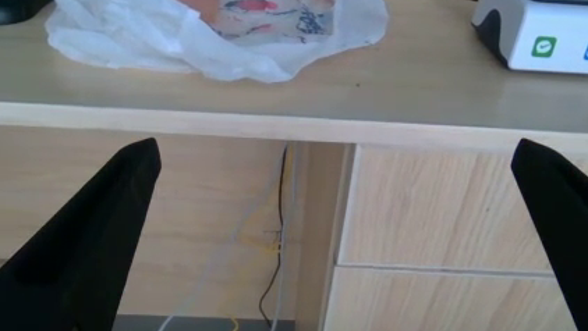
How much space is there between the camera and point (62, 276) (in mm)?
82

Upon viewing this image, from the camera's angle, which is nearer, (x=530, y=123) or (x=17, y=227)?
(x=530, y=123)

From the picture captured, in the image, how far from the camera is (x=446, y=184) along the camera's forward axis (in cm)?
35.5

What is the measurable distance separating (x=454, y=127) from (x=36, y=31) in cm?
37.5

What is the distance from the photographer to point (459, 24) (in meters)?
0.494

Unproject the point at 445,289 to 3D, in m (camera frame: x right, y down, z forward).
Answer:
(0.144, 0.119, 0.430)

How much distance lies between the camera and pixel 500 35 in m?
0.409

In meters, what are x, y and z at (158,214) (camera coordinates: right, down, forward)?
(-0.305, 0.113, 1.044)

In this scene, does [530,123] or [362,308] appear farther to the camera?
[362,308]

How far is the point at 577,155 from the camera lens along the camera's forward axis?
1.095ft

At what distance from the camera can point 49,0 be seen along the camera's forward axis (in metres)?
0.485

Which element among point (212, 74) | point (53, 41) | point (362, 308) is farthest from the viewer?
point (362, 308)

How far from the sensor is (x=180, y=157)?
3.091ft

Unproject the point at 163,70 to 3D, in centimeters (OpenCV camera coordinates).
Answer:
(-10.2, -7.4, 36.5)

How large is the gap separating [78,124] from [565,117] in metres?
0.355

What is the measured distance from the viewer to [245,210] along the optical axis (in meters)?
1.016

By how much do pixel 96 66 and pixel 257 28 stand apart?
6.00 inches

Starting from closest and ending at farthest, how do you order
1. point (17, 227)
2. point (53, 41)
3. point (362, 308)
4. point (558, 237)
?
1. point (558, 237)
2. point (53, 41)
3. point (362, 308)
4. point (17, 227)

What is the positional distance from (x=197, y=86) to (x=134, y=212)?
0.821 ft

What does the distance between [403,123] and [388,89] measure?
0.050 m

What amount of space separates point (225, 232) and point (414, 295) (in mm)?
686

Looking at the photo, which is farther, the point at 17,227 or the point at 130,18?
the point at 17,227

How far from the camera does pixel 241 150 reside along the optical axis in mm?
922
